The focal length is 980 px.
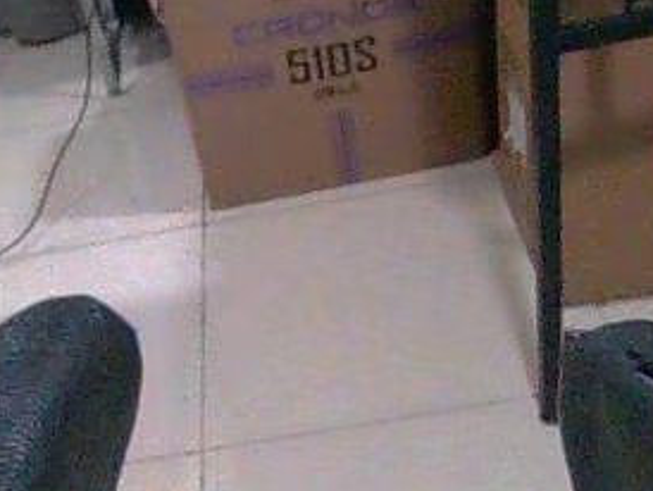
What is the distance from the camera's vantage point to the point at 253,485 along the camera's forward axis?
115.2 cm

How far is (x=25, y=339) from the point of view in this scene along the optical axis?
89mm

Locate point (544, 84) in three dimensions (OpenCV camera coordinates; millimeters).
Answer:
(204, -152, 948)

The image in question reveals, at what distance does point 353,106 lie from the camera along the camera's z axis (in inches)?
63.21

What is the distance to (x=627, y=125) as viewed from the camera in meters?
1.180

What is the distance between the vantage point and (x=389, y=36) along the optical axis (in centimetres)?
153.8

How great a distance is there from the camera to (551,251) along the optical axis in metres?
1.041

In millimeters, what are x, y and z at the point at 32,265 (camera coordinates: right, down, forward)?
(-499, 34, 1630)

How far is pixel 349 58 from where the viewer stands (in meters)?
1.555

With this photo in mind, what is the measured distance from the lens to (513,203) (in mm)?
1521

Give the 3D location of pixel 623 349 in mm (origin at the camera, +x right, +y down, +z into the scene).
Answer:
(26, 9, 89)

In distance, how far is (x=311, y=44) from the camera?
153.4cm
